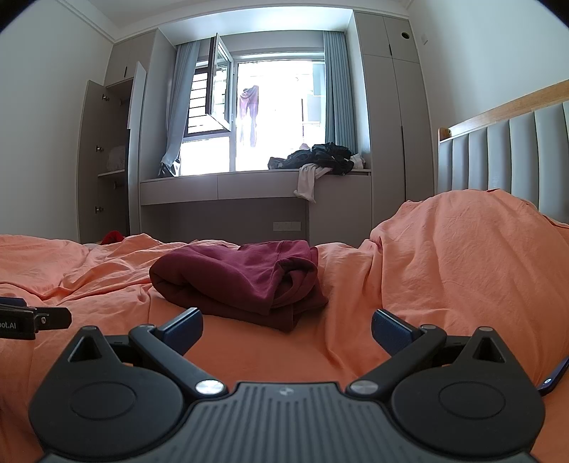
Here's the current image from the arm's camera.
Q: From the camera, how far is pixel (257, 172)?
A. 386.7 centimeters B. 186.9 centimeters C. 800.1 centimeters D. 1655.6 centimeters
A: B
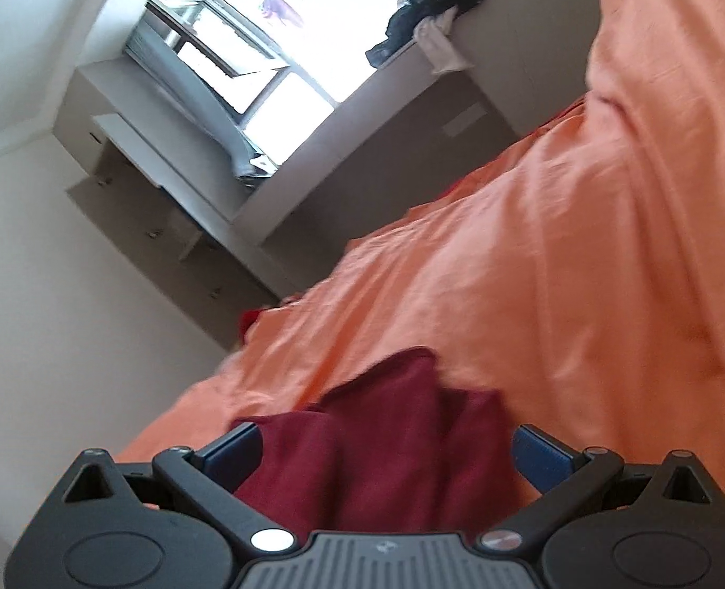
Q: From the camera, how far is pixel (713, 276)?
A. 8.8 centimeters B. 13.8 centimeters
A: B
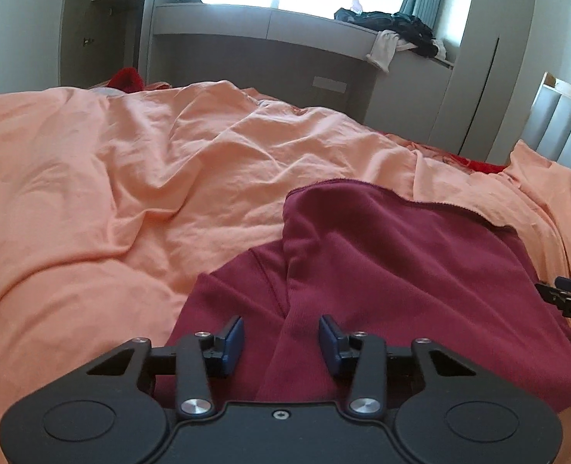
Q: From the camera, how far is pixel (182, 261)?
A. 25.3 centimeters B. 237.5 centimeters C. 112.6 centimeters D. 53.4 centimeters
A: A
